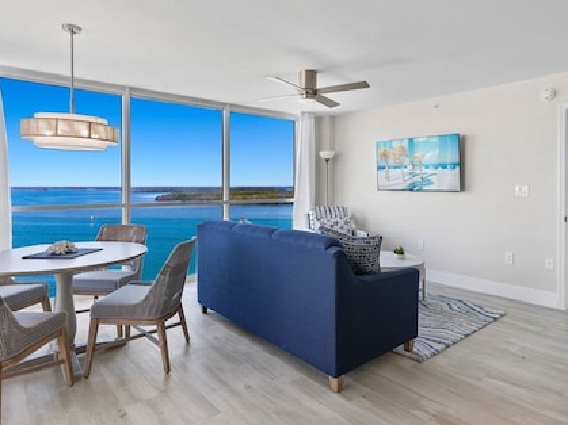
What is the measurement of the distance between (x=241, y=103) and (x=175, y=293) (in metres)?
3.19

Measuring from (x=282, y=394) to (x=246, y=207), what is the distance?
344 centimetres

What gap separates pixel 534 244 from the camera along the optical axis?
12.8 feet

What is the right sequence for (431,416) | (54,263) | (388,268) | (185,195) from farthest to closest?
(185,195)
(388,268)
(54,263)
(431,416)

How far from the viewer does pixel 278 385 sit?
2426 mm

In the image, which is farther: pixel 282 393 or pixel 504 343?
pixel 504 343

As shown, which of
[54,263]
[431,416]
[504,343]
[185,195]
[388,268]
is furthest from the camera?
[185,195]

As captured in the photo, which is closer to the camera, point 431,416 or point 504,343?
point 431,416

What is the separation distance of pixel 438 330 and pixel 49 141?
3238 millimetres

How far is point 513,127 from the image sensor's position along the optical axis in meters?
3.99

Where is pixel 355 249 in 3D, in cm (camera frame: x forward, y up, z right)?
(246, -24, 48)

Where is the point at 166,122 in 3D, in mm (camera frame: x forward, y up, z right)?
(6416, 1523, -1958)

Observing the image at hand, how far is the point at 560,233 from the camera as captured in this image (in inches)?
144

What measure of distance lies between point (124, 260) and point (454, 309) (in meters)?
3.06

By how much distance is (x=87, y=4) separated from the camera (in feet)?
7.76

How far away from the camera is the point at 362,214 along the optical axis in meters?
5.78

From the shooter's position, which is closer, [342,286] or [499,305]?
[342,286]

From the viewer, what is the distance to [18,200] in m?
3.93

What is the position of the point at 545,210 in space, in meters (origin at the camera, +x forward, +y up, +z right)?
(3.78, 0.02, 2.73)

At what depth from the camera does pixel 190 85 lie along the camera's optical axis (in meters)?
4.29

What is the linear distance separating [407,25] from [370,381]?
2.43 metres

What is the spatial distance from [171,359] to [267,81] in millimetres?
2856

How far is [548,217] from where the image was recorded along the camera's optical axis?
376 cm
